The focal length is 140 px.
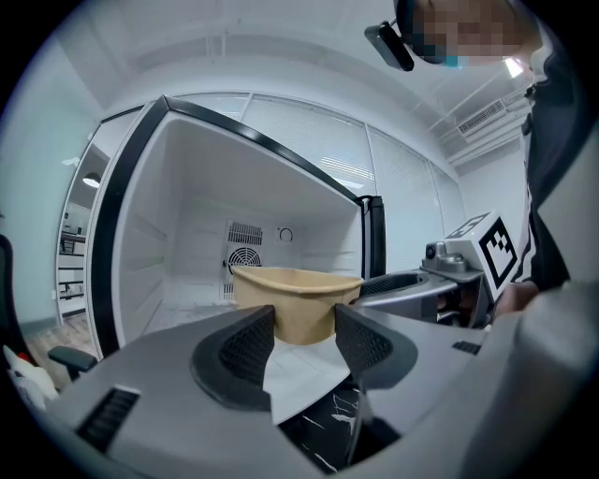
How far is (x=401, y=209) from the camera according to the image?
1.061 m

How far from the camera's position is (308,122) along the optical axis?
964 mm

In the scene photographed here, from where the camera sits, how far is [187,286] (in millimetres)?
244

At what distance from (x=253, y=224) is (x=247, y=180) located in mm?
167

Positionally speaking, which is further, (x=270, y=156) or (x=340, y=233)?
(x=340, y=233)

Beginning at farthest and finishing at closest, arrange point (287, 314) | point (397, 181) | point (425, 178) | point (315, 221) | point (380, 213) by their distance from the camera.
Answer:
1. point (425, 178)
2. point (397, 181)
3. point (315, 221)
4. point (380, 213)
5. point (287, 314)

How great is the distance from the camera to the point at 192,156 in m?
0.141

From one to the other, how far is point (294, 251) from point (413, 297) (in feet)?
1.203

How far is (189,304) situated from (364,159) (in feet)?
4.474

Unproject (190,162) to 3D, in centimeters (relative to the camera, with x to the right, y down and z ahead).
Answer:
(-15.3, -10.6, 15.1)

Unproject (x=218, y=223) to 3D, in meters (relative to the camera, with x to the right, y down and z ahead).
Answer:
(-0.195, -0.037, 0.302)

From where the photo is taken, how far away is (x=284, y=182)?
0.735 feet

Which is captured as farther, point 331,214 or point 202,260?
point 331,214

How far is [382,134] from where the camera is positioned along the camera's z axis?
3.862 feet

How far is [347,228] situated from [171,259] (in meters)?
0.396

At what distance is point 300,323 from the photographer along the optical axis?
93 millimetres

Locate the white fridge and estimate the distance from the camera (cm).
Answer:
[187, 235], 25.5 cm

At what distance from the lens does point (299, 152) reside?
89.0cm
